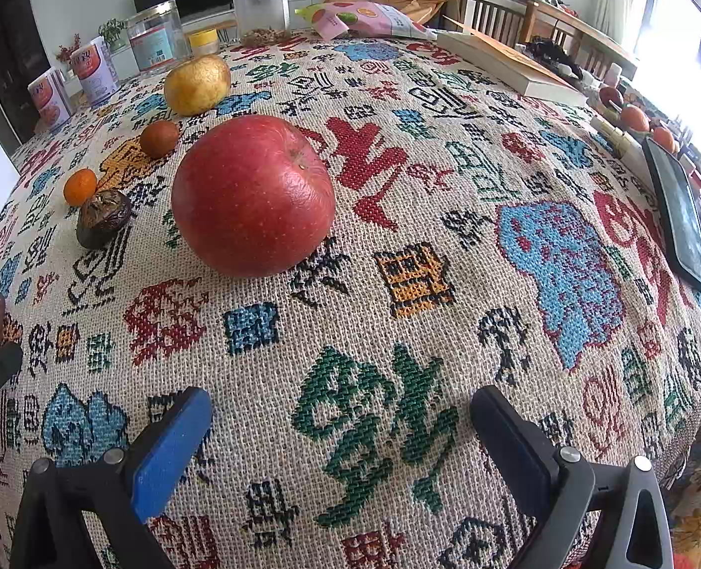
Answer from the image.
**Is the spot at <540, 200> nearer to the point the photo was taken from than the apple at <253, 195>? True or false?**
false

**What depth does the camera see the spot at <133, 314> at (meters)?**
0.124

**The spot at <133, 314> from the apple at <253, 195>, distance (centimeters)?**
9.3

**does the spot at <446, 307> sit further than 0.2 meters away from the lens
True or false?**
false

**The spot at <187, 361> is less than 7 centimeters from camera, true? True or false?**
false

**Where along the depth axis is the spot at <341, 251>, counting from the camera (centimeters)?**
14.3

